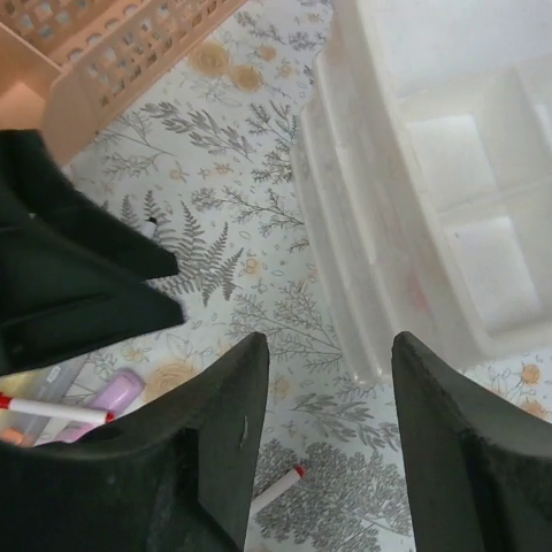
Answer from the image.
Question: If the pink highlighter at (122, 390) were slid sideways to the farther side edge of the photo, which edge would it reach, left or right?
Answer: Right.

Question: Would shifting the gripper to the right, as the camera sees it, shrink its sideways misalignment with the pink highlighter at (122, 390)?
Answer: No.

